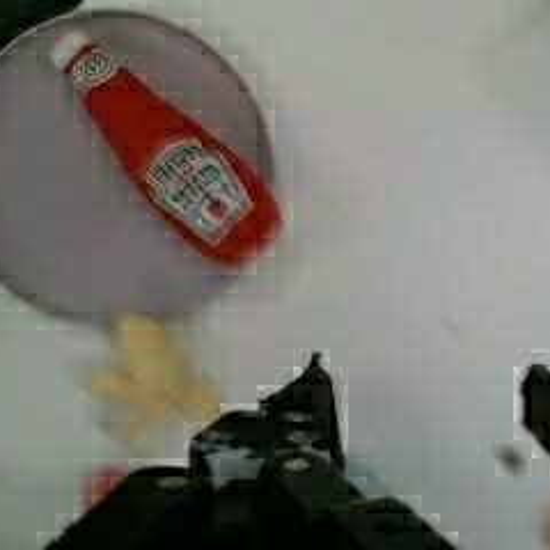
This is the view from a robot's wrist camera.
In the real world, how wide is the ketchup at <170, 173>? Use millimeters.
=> Best guess: 59 millimeters.
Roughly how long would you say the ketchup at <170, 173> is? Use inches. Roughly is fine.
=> close to 9 inches
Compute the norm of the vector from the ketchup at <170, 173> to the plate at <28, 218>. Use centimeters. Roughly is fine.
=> That's roughly 12 centimeters.
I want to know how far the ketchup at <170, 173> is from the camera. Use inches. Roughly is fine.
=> 20 inches or so.
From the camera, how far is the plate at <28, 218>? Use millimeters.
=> Around 544 millimeters.
